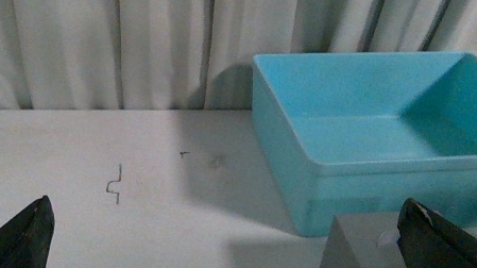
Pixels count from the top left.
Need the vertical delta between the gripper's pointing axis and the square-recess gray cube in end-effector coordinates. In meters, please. 0.175 down
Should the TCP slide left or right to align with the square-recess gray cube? right
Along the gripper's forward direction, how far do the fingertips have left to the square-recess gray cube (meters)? 0.136
